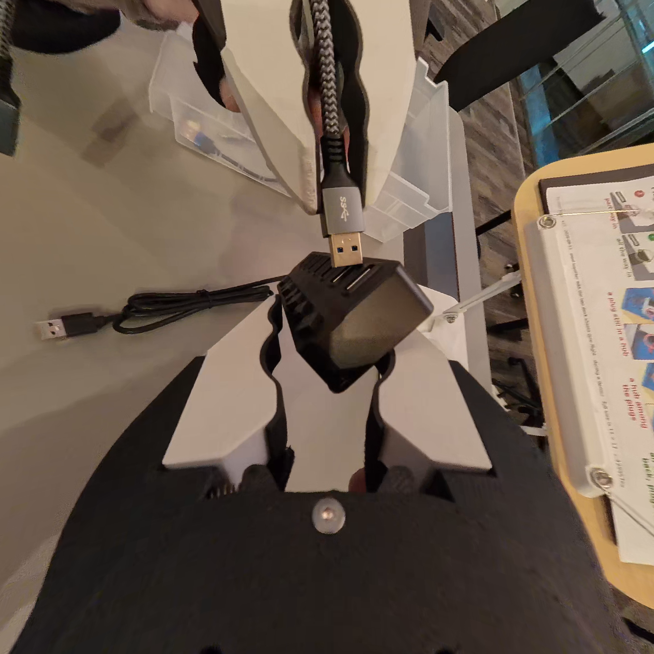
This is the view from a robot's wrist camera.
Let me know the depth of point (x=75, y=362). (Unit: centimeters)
about 19.8 cm

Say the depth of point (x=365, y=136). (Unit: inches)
about 3.8 in

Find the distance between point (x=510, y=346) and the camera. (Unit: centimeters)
about 195.9 cm

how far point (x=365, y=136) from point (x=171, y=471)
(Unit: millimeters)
about 116 mm

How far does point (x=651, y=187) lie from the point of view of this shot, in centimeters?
about 22.6 cm

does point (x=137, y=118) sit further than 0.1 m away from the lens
yes

